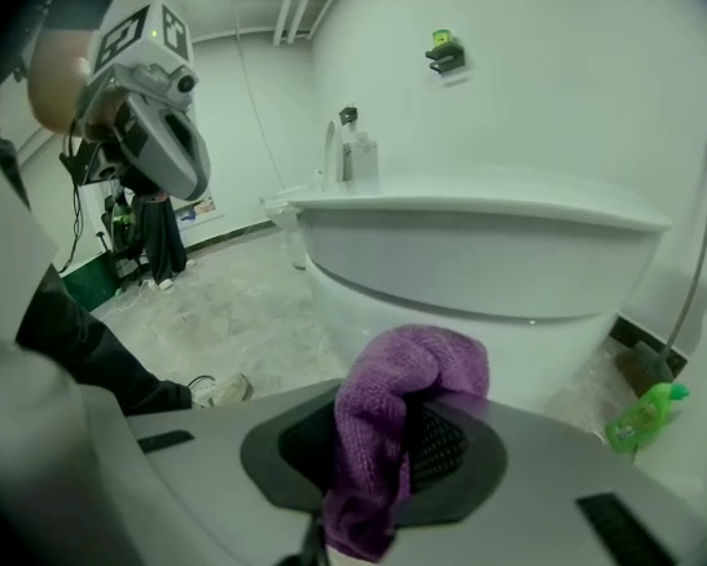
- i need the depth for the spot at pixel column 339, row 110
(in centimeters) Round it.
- roughly 168 cm
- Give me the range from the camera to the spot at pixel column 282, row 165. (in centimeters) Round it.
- roughly 237 cm
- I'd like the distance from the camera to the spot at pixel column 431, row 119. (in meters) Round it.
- roughly 0.84 m
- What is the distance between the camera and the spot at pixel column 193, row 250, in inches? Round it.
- roughly 93 in
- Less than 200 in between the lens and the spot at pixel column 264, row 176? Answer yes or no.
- yes
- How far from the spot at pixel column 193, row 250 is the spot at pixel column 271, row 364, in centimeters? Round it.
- roughly 272 cm
